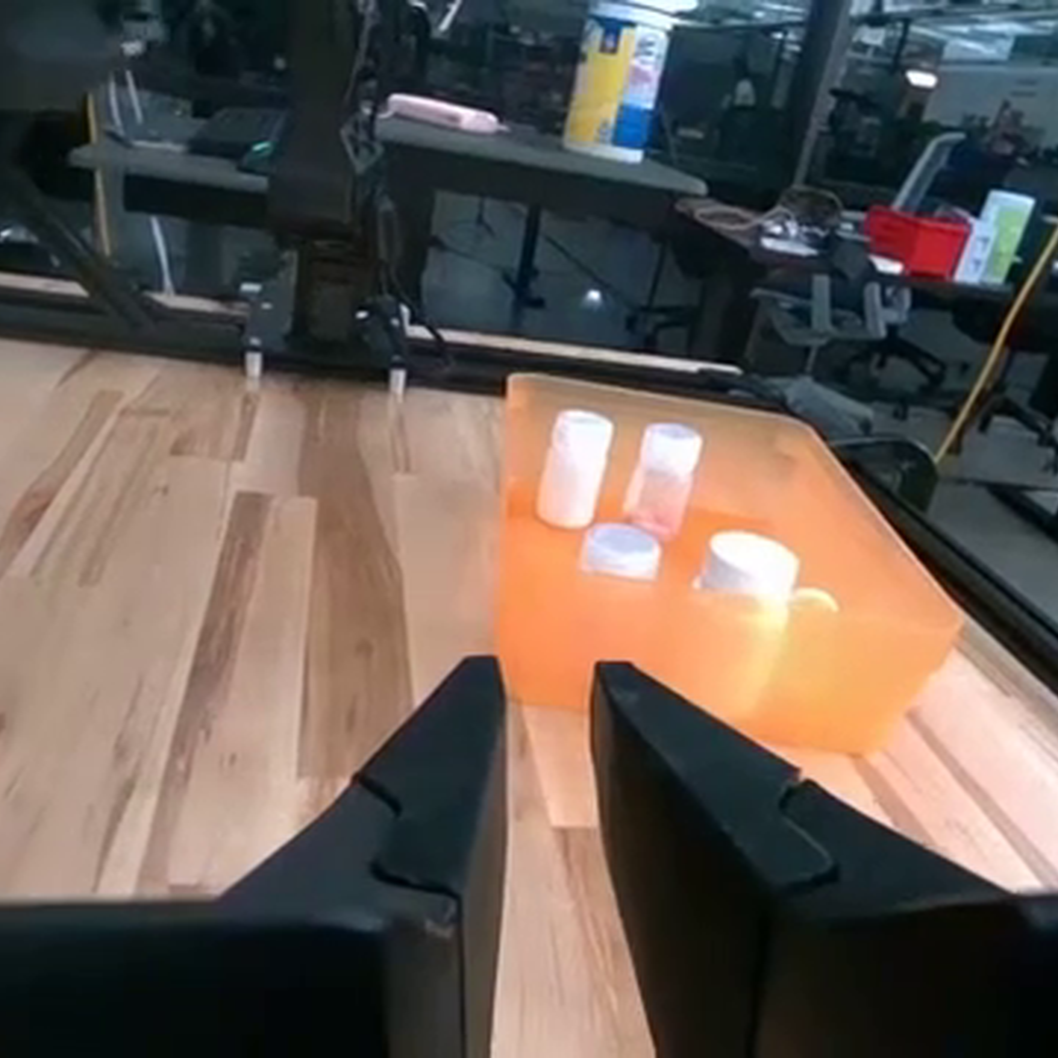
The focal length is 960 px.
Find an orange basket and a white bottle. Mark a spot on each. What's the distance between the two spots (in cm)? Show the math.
Orange basket: pixel (809, 665), depth ≈ 37.2 cm
White bottle: pixel (586, 430), depth ≈ 52.2 cm
Difference across the image ≈ 12.8 cm
Depth difference = 52.2 - 37.2 = 15.0 cm
Straight-line distance = sqrt(difference across the image^2 + depth difference^2) = sqrt(12.8^2 + 15.0^2) = 19.7 cm
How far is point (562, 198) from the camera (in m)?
1.264
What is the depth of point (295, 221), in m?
0.660
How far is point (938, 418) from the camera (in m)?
3.494
